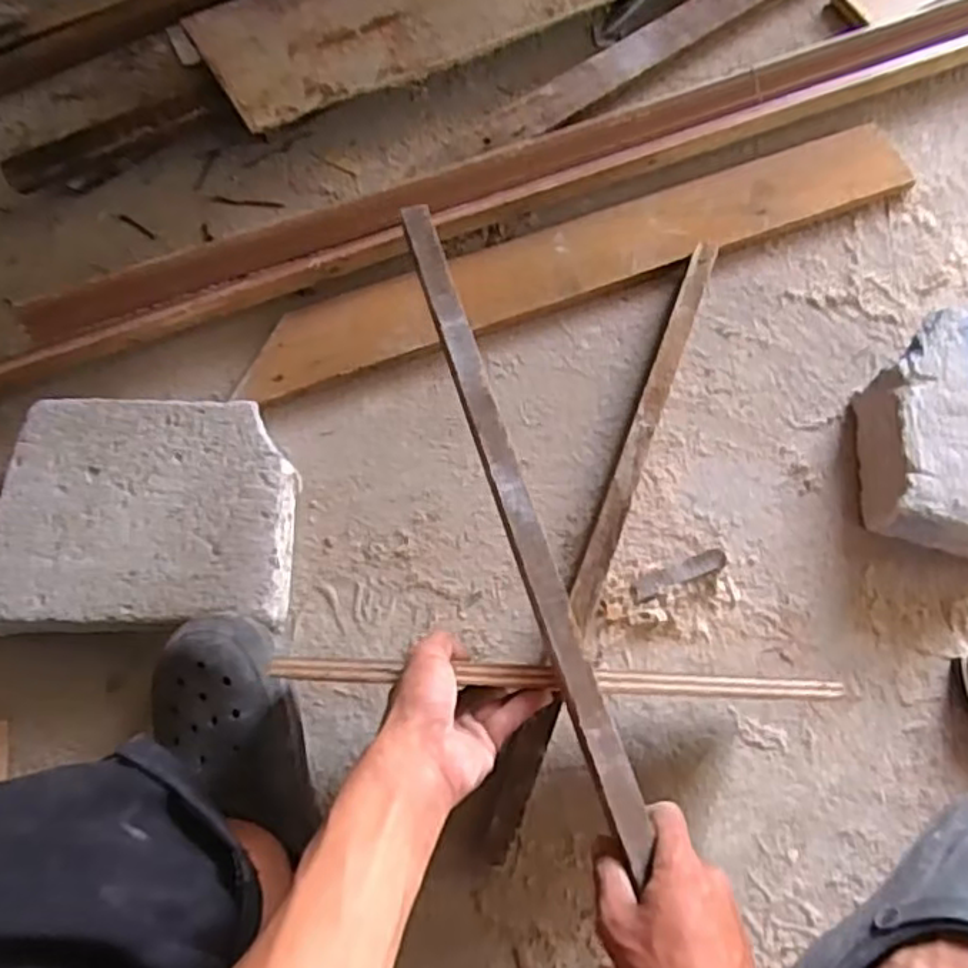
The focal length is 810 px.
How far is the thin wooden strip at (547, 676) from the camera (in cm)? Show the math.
Edge pixels: (270, 665), (847, 691)
Actual size ≈ 38.7 cm
Apparent size = √((847 − 270)² + (691 − 665)²) = 578 px
Depth = focal length × actual size / apparent size = 810 × 38.7 / 578 = 54.2 cm
